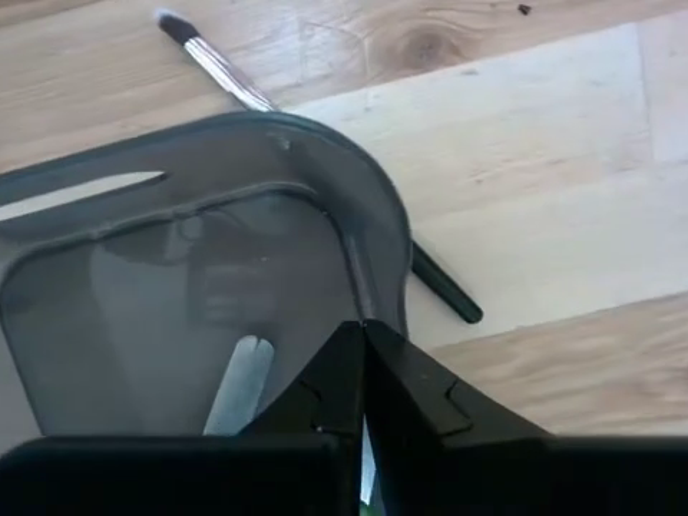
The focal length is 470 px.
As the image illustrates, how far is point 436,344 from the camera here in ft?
0.524

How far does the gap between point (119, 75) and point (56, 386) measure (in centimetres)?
10.6

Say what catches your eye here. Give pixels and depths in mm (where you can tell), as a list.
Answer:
- grey see-through tray (135, 273)
- thin dark-handled brush (212, 65): 141 mm

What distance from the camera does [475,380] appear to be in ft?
0.533

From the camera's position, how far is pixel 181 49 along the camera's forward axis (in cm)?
14.2

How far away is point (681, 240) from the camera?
0.512ft

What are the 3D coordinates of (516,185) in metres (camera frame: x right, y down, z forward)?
(0.055, -0.023, 0.152)

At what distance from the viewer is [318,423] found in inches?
2.35

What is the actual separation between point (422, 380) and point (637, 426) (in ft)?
0.445

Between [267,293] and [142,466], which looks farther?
[267,293]

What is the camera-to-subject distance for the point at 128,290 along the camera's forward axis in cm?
15.2

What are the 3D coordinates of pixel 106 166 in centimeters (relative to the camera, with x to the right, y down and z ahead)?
(-7.6, -2.9, 14.5)

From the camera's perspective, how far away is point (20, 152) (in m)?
0.146

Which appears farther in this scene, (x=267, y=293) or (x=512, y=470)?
(x=267, y=293)

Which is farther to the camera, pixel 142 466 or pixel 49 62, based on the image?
pixel 49 62

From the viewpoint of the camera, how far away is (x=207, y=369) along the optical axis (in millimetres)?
157

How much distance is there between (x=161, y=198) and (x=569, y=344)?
14.5 centimetres

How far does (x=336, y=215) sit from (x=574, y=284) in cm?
8.3
